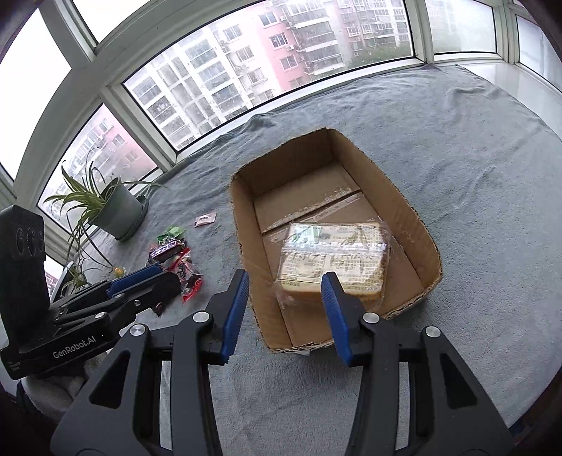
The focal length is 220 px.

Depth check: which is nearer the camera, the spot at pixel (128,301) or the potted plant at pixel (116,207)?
the spot at pixel (128,301)
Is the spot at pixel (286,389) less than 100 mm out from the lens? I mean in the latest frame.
nope
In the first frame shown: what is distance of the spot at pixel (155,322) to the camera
292 mm
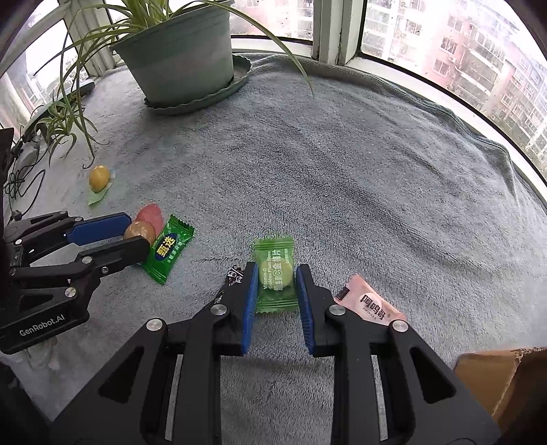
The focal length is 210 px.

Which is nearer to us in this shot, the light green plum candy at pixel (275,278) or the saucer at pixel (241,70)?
the light green plum candy
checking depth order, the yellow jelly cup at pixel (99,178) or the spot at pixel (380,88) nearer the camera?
the yellow jelly cup at pixel (99,178)
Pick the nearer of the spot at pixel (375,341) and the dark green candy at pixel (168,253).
the spot at pixel (375,341)
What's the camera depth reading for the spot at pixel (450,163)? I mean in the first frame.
252 mm
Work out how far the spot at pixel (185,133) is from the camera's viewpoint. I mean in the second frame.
193 mm
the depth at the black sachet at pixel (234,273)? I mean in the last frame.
129 mm
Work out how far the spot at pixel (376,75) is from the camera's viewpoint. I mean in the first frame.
479 mm
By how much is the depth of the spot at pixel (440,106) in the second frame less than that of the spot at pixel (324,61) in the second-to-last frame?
288 mm
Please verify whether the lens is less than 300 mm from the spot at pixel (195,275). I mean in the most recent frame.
yep
